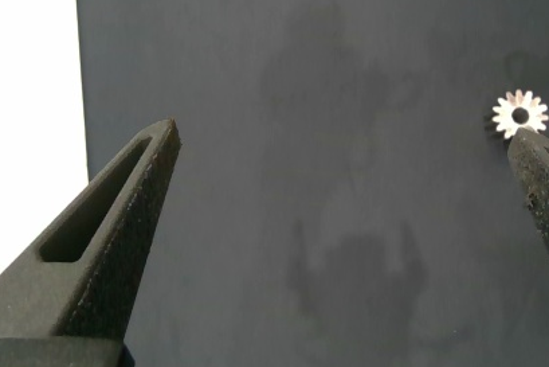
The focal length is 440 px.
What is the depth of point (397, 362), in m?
0.417
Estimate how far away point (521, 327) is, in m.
0.409
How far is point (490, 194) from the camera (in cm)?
42.9
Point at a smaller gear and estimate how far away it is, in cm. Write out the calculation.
Location: (521, 109)
Edge pixels: (493, 119), (546, 106)
Size in the image = sqrt((546 - 493)^2 + (119 - 106)^2) = 55 px
True size: about 4.9 cm
Depth = focal length * true size / size in the image = 440 * 4.9 / 55 = 39.2 cm
